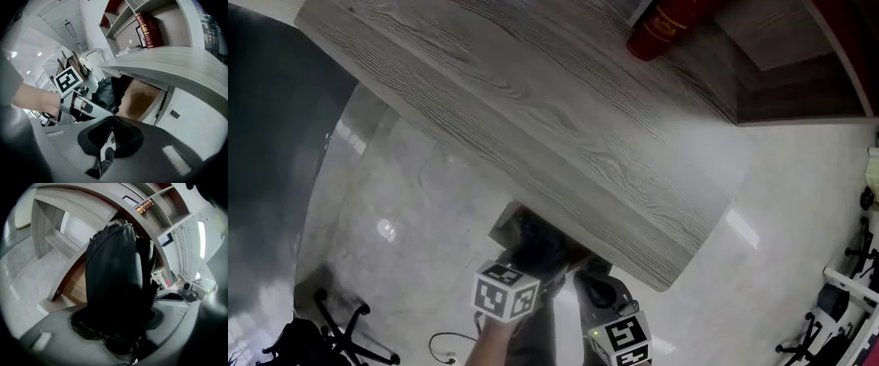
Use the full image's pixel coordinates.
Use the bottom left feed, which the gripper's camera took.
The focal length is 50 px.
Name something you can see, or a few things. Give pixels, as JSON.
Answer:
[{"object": "umbrella", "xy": [114, 276]}]

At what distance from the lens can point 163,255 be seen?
0.092 m

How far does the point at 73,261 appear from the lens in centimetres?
8.3

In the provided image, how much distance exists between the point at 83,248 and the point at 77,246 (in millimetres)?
491

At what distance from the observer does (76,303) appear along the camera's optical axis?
123mm

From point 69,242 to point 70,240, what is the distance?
0.016 metres

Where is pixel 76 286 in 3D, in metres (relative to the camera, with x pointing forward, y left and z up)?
(0.125, 0.106, -0.032)

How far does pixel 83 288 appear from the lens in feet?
0.436

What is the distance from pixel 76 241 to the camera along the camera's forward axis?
40.4 cm

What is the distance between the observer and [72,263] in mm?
82

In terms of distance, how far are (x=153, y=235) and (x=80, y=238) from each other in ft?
1.934

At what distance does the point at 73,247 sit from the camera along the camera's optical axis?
411mm

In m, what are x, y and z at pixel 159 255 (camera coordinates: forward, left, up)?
(0.101, -0.102, 0.043)

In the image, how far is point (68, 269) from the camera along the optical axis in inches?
3.15
